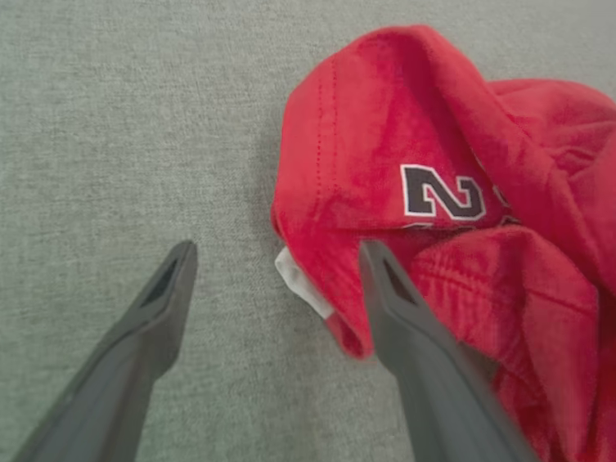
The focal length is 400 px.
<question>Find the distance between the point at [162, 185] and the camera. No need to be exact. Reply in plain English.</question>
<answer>The camera is 132 millimetres from the point at [162, 185].</answer>
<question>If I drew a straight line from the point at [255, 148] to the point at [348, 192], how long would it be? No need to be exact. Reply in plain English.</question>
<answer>About 46 millimetres, straight-line.</answer>
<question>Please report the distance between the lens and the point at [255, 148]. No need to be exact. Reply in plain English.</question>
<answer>That's 151 millimetres.</answer>
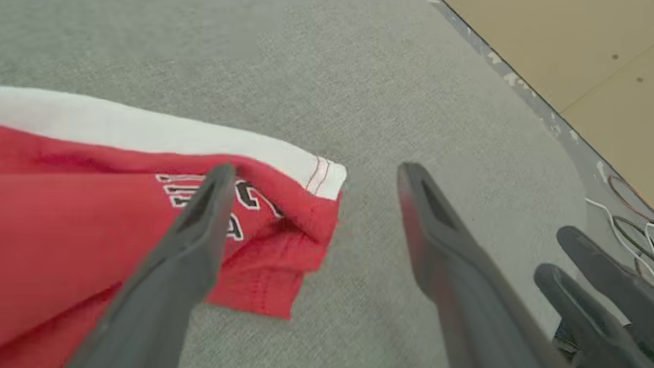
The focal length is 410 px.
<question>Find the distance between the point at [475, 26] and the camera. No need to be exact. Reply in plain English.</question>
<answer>The camera is 1218 millimetres from the point at [475, 26].</answer>
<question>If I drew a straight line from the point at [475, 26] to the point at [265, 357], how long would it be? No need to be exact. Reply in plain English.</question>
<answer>About 1265 millimetres, straight-line.</answer>
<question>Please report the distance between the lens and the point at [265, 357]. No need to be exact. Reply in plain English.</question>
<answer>That's 182 millimetres.</answer>
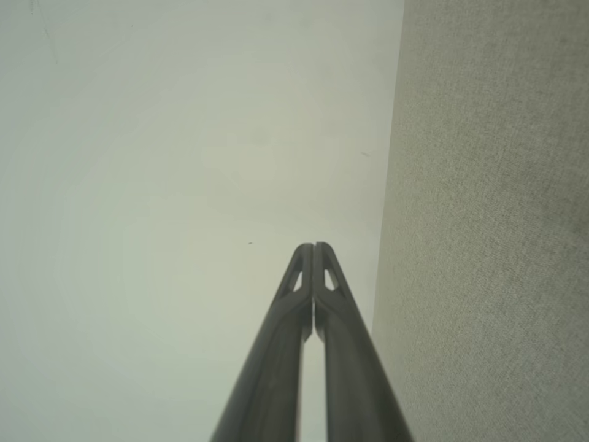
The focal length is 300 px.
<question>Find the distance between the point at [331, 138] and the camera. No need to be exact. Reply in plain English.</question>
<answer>The camera is 515 millimetres from the point at [331, 138].</answer>
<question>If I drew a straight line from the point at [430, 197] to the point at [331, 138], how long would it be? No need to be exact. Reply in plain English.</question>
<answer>About 279 millimetres, straight-line.</answer>
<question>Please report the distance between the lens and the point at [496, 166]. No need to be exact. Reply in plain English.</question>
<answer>That's 174 millimetres.</answer>
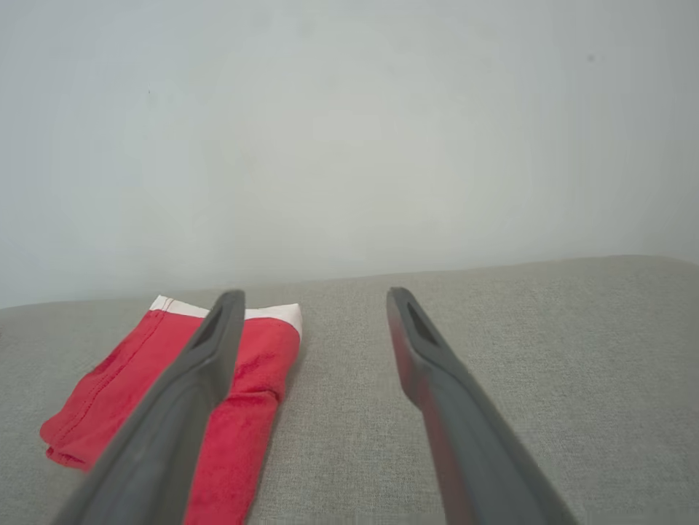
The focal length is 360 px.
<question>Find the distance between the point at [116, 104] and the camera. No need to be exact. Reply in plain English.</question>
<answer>The camera is 519 millimetres from the point at [116, 104].</answer>
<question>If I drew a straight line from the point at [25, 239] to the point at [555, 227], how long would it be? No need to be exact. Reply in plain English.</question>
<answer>About 926 millimetres, straight-line.</answer>
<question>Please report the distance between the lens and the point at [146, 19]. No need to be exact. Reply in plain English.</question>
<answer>That's 466 millimetres.</answer>
